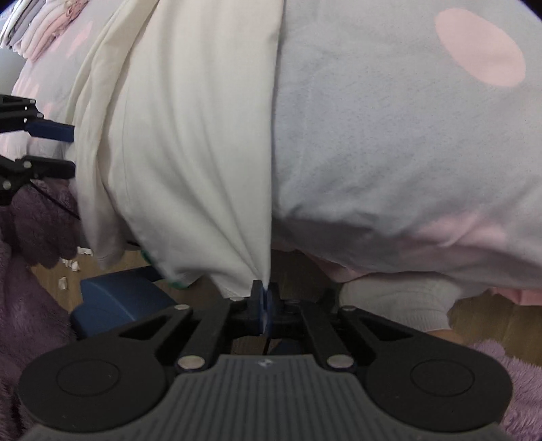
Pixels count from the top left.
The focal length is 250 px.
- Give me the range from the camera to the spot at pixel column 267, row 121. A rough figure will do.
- 12 cm
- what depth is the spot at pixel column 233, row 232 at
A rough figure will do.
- 14 cm
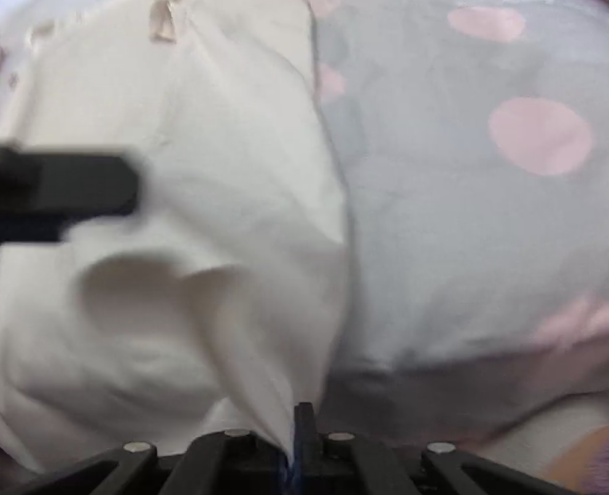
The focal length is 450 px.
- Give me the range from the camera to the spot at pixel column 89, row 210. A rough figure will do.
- 9 cm
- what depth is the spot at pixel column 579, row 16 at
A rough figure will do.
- 36 cm
